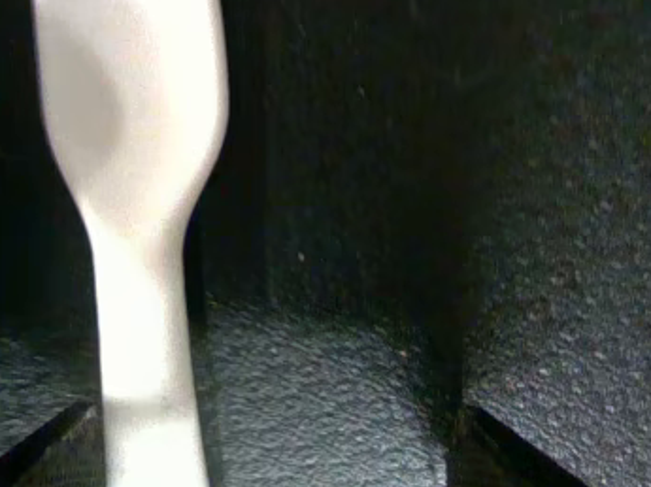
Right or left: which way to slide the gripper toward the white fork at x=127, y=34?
Left, no doubt.

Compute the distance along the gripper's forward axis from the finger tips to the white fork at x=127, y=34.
Estimated 18 millimeters.

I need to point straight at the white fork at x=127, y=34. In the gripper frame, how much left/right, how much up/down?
You'd move 21 millimeters left and 58 millimeters up.

